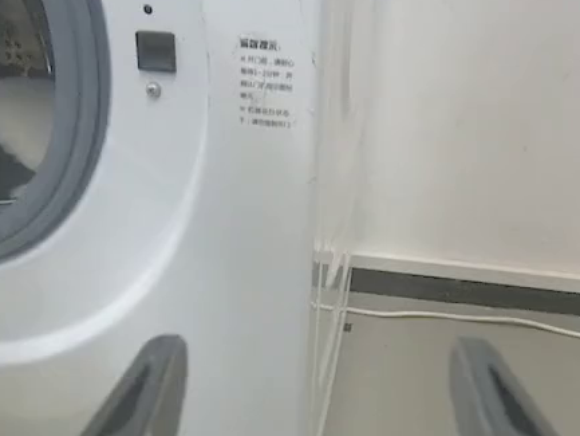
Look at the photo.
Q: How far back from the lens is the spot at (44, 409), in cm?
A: 51.2 cm.
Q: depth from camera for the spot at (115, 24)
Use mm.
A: 389 mm.
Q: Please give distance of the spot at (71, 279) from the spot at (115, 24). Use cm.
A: 18.2 cm.
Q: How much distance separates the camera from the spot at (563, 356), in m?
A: 0.896 m.
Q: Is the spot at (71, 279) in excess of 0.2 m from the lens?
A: Yes.
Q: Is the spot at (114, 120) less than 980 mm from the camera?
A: Yes.
